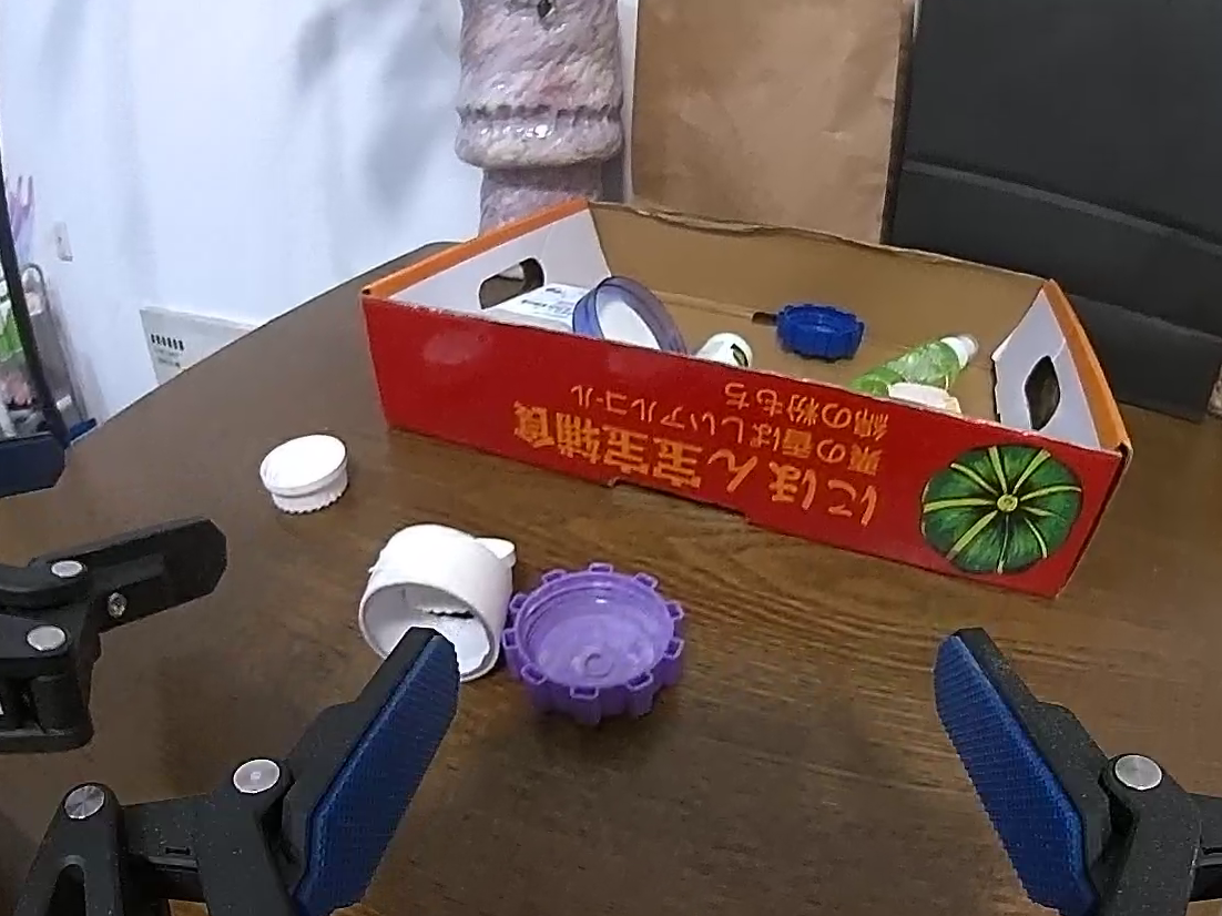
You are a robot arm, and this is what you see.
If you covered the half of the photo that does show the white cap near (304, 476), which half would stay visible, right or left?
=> right
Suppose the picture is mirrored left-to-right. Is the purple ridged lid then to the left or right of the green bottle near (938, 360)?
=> right
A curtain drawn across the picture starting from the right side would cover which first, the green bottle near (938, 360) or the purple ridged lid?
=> the green bottle
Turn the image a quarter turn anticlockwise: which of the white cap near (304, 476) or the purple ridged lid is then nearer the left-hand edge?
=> the white cap
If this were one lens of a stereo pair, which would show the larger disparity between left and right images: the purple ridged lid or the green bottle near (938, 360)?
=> the purple ridged lid
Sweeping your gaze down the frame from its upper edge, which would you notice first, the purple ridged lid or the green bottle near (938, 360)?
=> the green bottle
